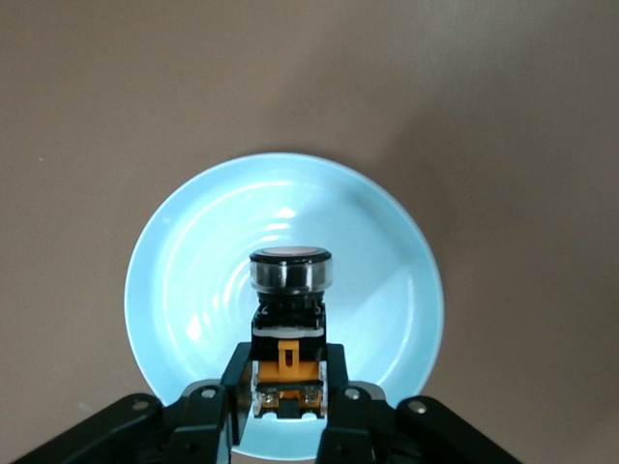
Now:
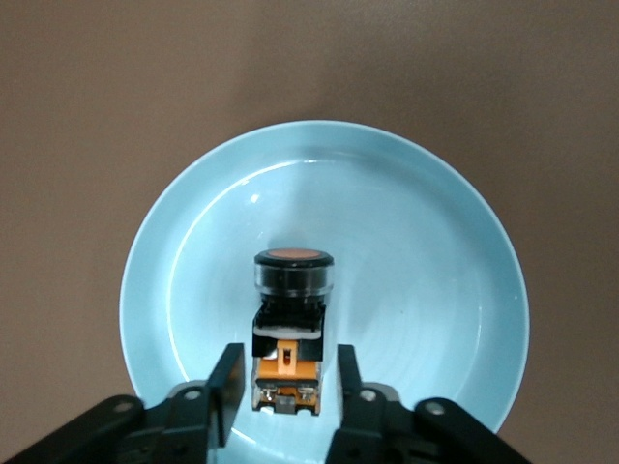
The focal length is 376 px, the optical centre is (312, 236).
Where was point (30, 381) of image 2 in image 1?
[32, 258]
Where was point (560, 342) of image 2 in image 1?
[444, 395]
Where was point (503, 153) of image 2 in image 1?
[468, 249]
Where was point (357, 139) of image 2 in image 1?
[371, 195]
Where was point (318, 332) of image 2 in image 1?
moved
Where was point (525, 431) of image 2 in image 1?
hidden
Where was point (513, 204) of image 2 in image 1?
[457, 287]
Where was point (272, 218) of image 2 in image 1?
[282, 221]
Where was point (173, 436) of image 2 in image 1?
on the gripper
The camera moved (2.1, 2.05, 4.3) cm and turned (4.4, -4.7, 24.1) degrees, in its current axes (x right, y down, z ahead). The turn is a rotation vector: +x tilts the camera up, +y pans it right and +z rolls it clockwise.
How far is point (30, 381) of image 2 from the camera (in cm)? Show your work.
Same point in image 1: (32, 258)
Lens distortion: small
With the camera's turn undone = (32, 258) rotated by (-4.4, 4.7, -24.1) degrees = (109, 387)
Shift in x = 109 − 30 = 79 px
Pixels from centre = 109 − 312 = -203 px
Depth = (focal length × move right − pixels from centre × move ahead) / shift = (376 × 2.1 − (-203) × 4.3) / 79 = (789.6 − (-872.9)) / 79 = 1662.5 / 79 = 21.0 cm
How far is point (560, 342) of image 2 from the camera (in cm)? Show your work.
Same point in image 1: (444, 395)
Lens distortion: small
With the camera's turn undone = (444, 395) rotated by (-4.4, 4.7, -24.1) degrees = (548, 356)
Shift in y = 356 − 342 = 14 px
Pixels from centre = 356 − 236 = 120 px
Depth = (focal length × move down − pixels from centre × move ahead) / shift = (376 × 2.05 − 120 × 4.3) / 14 = (770.8 − 516) / 14 = 254.8 / 14 = 18.2 cm
